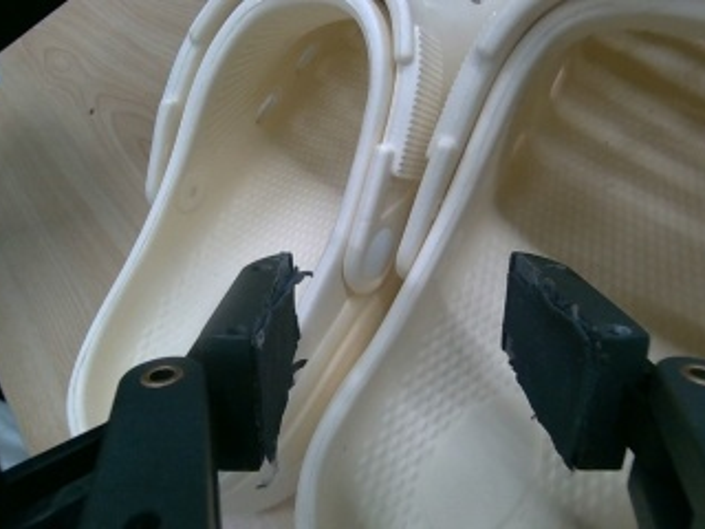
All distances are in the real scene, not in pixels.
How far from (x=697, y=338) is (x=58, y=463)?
0.17 meters

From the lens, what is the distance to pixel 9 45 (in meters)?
0.39

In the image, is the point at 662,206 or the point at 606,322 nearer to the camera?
the point at 606,322

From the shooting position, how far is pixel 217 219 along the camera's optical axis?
0.624 feet

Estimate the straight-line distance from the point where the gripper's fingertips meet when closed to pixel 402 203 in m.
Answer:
0.03

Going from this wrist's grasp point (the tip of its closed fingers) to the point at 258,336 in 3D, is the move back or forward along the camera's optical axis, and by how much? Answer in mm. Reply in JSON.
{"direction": "back", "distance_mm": 39}

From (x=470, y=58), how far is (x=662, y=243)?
0.11m

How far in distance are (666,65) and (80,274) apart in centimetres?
28.9

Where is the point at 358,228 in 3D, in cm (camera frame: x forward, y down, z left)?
(12.7, -1.0, -0.1)

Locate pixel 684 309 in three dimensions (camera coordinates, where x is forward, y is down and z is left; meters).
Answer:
(0.155, 0.015, -0.109)

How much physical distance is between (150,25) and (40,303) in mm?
213

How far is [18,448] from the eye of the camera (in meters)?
0.21

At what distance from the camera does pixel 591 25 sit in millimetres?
100

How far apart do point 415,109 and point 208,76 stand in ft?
0.23

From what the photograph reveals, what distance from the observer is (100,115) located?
12.02 inches

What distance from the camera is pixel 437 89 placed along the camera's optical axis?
0.419 ft

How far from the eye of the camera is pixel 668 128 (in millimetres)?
186

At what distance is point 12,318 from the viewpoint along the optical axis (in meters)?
0.24

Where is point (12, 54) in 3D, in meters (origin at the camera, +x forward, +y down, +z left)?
(0.381, -0.167, 0.269)

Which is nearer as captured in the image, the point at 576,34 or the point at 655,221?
the point at 576,34

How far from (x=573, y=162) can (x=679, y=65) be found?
0.07 meters

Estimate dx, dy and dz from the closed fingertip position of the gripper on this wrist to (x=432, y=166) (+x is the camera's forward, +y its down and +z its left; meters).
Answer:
(0.008, -0.031, -0.009)

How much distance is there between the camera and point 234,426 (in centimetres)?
7.4

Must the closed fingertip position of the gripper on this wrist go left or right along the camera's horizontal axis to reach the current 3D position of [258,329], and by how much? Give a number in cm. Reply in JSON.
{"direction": "left", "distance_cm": 2.6}

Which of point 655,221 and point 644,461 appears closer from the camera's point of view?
point 644,461

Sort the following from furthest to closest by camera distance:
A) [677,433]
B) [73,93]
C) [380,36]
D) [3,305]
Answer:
1. [73,93]
2. [3,305]
3. [380,36]
4. [677,433]

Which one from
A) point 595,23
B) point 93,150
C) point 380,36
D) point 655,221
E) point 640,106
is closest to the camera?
point 595,23
